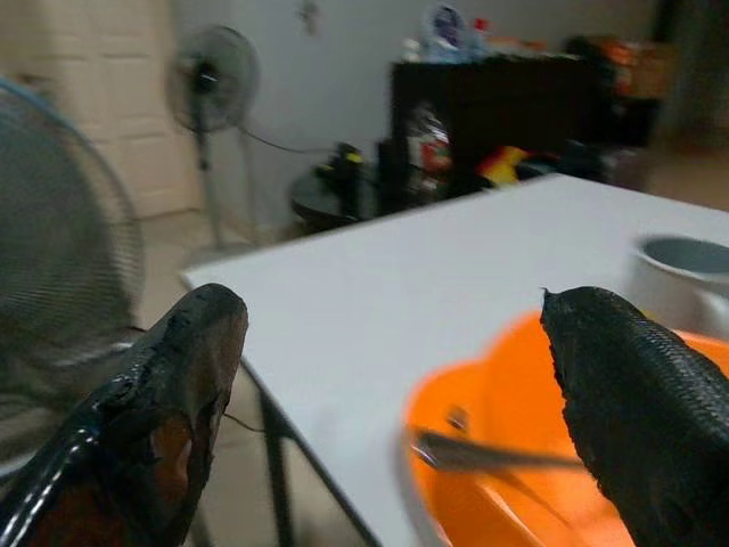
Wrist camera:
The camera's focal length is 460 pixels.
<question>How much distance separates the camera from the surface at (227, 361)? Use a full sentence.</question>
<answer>The surface at (227, 361) lies at roughly 3.5 in from the camera.</answer>
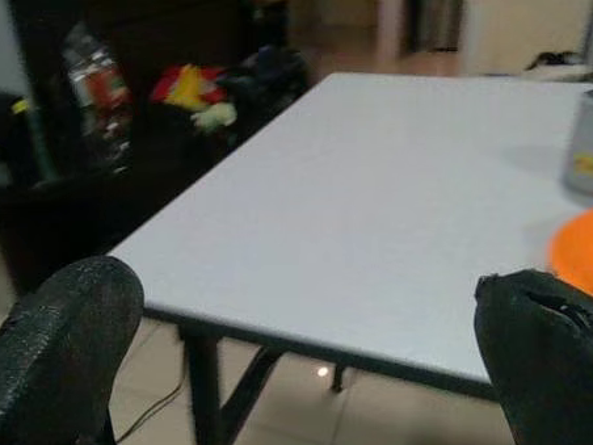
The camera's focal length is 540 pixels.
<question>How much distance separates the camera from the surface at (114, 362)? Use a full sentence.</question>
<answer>The surface at (114, 362) lies at roughly 3.4 in from the camera.</answer>
